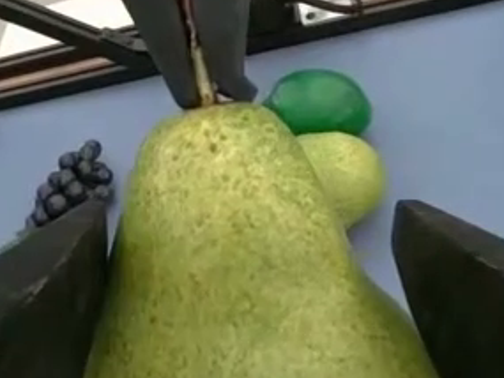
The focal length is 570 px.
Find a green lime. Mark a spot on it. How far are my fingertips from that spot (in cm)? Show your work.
Where the fingertips would meet: pixel (248, 223), depth ≈ 10.9 cm
Green lime: pixel (319, 101), depth ≈ 44.8 cm
Ahead = object depth - fingertip depth = 44.8 - 10.9 = 33.9 cm
Right of the fingertips ≈ 8.8 cm
Down from the fingertips ≈ -3.8 cm
Distance = √(ahead² + right² + down²) = √(33.9² + 8.8² + (-3.8)²) = 35.2 cm
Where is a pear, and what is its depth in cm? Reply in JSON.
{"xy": [255, 345], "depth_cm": 7.6}
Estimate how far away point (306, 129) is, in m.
0.451
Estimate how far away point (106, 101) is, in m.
0.610
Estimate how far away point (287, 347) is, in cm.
7.6
